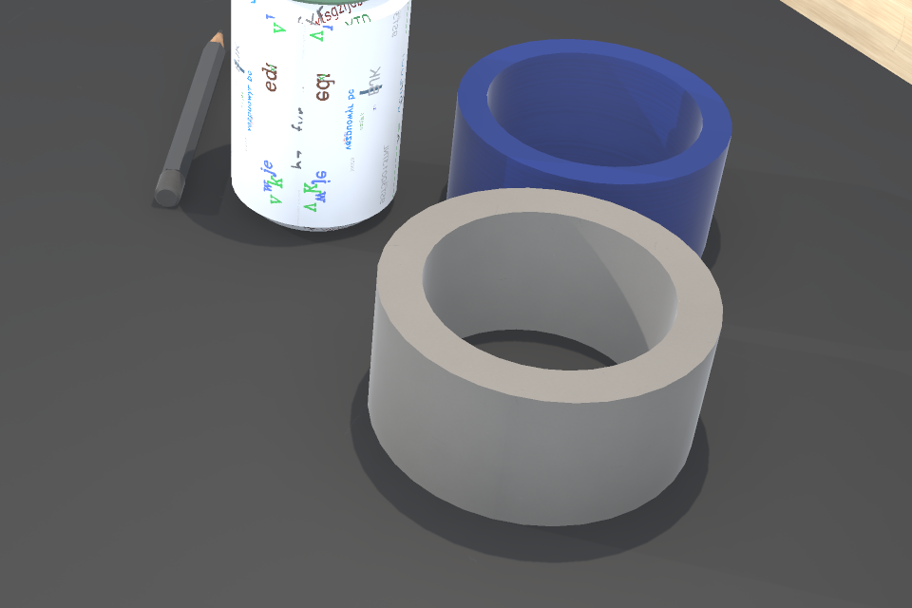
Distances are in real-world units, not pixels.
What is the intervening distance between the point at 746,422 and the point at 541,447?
0.093 m

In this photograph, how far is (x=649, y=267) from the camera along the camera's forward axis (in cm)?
47.3

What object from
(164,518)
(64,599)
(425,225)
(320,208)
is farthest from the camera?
(320,208)

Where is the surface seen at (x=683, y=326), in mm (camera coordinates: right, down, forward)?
(66, 6, 443)

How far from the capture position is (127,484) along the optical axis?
0.440 meters

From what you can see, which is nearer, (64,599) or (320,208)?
(64,599)

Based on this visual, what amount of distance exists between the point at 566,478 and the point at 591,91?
0.195 metres

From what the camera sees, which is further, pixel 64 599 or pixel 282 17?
pixel 282 17

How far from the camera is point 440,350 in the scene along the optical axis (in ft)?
1.395

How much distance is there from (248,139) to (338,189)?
3.5 centimetres

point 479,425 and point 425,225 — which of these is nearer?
point 479,425

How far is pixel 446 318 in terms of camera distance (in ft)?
1.618

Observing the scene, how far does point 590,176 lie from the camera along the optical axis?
501 mm

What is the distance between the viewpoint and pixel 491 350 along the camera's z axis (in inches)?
19.77

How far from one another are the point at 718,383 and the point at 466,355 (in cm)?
11.2

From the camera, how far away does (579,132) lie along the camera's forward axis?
1.926 ft

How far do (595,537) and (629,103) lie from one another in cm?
19.6

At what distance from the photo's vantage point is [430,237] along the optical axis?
1.531ft

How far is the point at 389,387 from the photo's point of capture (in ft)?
1.461

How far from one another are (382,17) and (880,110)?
10.06 inches

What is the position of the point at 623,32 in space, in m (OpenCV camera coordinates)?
(0.075, -0.121, 0.683)

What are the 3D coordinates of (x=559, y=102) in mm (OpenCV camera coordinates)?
(39, -76, 578)

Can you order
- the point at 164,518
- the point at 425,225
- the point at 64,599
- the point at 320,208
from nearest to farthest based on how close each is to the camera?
the point at 64,599
the point at 164,518
the point at 425,225
the point at 320,208
